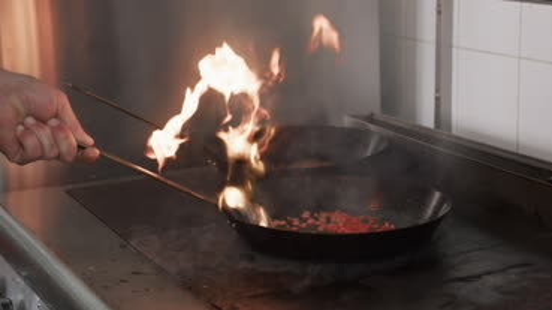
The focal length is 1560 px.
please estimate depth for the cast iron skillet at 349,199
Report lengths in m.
2.131 metres
